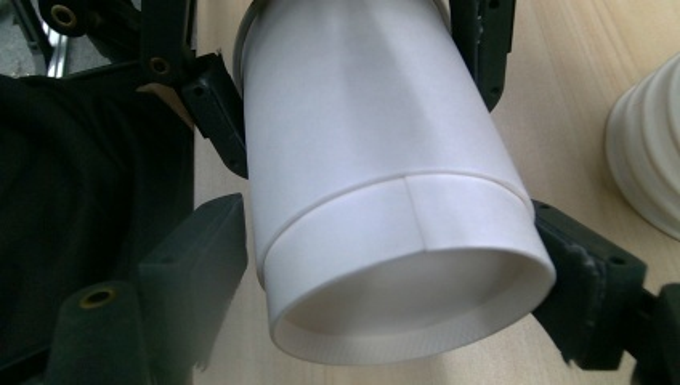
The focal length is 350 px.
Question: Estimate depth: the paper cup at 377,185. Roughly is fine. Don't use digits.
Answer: six centimetres

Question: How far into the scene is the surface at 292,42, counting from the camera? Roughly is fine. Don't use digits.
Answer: eight centimetres

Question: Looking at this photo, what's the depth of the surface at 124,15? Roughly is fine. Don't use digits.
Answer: nine centimetres

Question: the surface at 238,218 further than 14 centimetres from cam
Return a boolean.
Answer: false

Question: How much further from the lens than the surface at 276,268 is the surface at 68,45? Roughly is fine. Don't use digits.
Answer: eighty-nine centimetres

